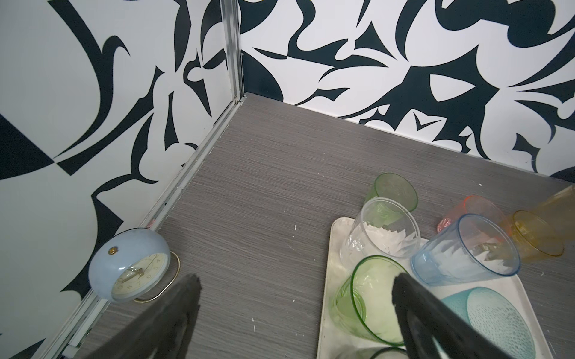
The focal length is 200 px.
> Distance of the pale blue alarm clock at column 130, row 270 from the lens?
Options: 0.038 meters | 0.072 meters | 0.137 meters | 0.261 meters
0.261 meters
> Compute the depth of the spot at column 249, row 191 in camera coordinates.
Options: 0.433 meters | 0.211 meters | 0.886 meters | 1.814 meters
0.433 meters
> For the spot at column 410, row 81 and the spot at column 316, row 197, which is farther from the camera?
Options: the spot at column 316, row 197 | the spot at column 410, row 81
the spot at column 410, row 81
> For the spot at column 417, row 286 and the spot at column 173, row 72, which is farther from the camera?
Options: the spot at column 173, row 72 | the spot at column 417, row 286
the spot at column 173, row 72
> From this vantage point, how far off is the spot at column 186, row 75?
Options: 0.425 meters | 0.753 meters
0.425 meters
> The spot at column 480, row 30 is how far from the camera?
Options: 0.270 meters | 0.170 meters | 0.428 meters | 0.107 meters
0.428 meters
